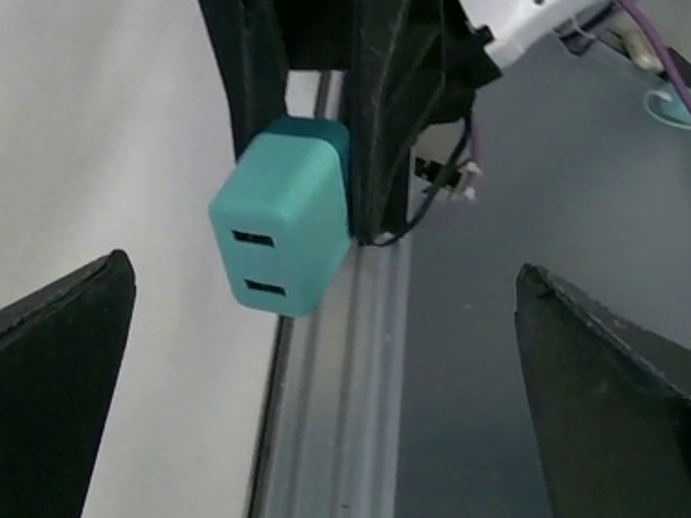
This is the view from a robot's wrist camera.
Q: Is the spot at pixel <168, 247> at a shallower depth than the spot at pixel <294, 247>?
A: No.
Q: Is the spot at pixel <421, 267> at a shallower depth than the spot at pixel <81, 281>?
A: No.
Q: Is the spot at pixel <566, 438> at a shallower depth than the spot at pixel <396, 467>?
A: Yes.
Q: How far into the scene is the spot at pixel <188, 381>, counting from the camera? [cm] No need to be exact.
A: 45 cm.
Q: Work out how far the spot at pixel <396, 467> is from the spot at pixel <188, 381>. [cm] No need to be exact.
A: 15 cm.
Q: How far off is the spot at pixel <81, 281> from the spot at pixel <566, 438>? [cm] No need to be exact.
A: 9 cm.
